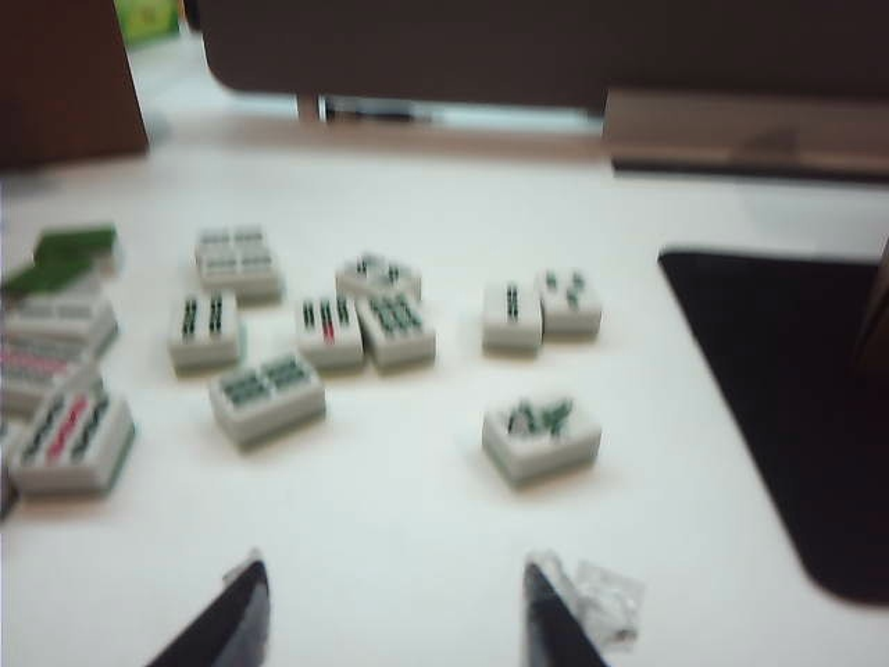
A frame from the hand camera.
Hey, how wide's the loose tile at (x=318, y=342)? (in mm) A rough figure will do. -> Around 31 mm
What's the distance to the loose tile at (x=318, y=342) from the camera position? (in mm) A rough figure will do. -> Around 316 mm
